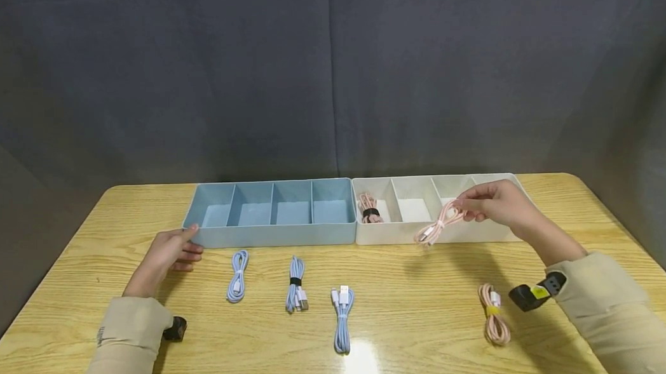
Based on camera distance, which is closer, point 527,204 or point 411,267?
point 527,204

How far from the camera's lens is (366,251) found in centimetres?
54.9

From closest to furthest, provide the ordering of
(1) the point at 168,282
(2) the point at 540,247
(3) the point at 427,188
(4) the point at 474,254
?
(2) the point at 540,247 → (1) the point at 168,282 → (4) the point at 474,254 → (3) the point at 427,188

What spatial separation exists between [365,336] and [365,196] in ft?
0.825

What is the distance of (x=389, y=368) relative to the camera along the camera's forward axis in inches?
16.52

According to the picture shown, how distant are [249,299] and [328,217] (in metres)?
0.203

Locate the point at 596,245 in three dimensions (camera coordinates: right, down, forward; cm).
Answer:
(42.5, 10.5, 55.9)

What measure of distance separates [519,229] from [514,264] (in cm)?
16.1

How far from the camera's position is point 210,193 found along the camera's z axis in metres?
0.597

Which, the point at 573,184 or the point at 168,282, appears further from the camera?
the point at 573,184

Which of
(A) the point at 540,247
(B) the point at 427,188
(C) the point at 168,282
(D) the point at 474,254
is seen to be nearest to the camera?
(A) the point at 540,247

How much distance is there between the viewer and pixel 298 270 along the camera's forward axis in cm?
49.8

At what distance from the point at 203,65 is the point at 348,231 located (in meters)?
0.376

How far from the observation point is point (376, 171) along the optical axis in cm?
66.6

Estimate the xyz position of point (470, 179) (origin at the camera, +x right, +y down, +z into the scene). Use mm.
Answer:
(243, -15, 591)

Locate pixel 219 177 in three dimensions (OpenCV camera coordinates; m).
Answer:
(-0.239, -0.023, 0.651)

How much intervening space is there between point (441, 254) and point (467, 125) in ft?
0.838

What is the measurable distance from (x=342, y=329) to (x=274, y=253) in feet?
0.582

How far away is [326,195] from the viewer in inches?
24.56

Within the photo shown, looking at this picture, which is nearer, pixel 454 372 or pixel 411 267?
pixel 454 372

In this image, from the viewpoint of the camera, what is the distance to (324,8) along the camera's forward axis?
42.8cm

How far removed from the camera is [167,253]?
436 millimetres

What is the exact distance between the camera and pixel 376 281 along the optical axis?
50.7cm
